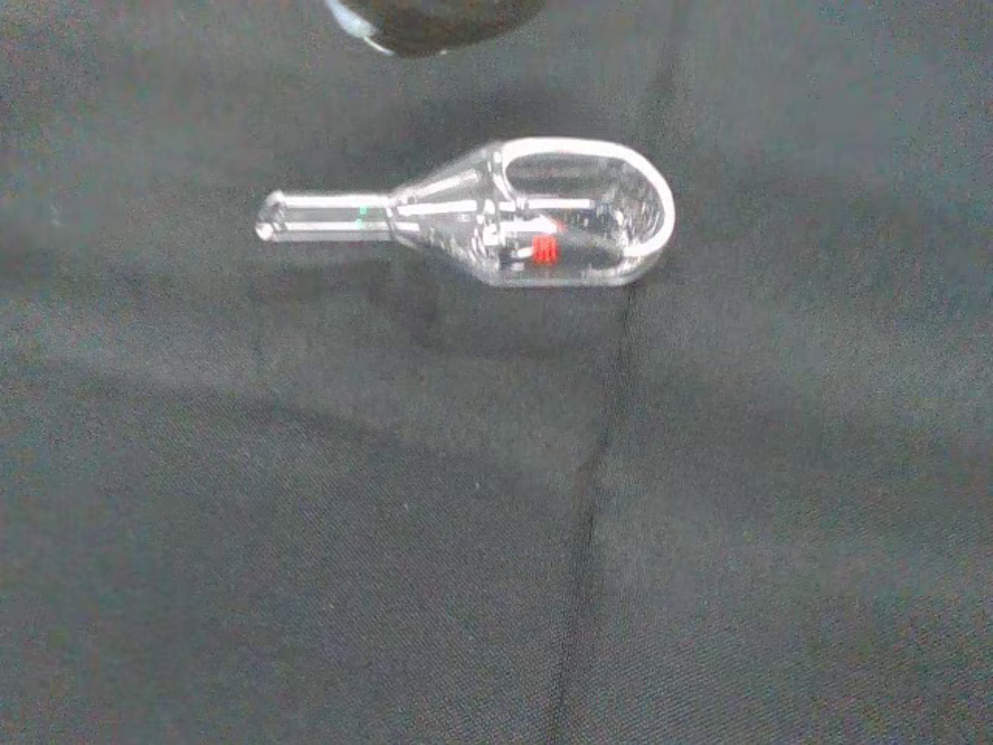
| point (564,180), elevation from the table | 0.022 m |
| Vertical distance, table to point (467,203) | 0.021 m |
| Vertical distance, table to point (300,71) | 0.000 m |
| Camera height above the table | 0.206 m |
